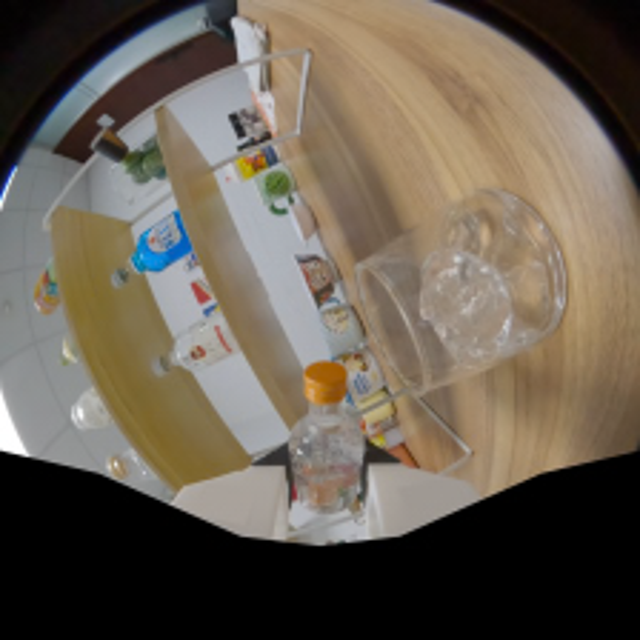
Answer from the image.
**Where along the depth axis is the white shelves at x=187, y=287, counting from the camera? No need to be exact.**
190 cm

**At what distance from the camera does the wooden counter at x=430, y=130 appear? No need to be exact.**
10 cm

**The orange-capped bottle at x=327, y=450 and the surface at x=227, y=455: which is further from the camera?**
the surface at x=227, y=455

